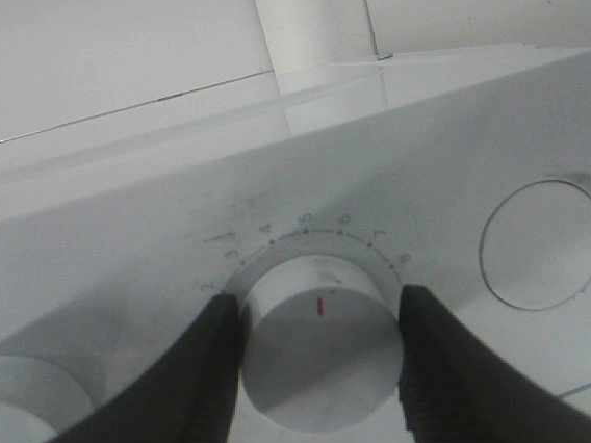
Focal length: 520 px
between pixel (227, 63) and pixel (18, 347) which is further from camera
pixel (227, 63)
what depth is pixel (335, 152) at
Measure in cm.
11.7
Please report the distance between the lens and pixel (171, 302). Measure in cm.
12.2
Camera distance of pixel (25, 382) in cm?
10.8
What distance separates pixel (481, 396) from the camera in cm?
8.0
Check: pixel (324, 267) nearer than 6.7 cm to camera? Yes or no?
no
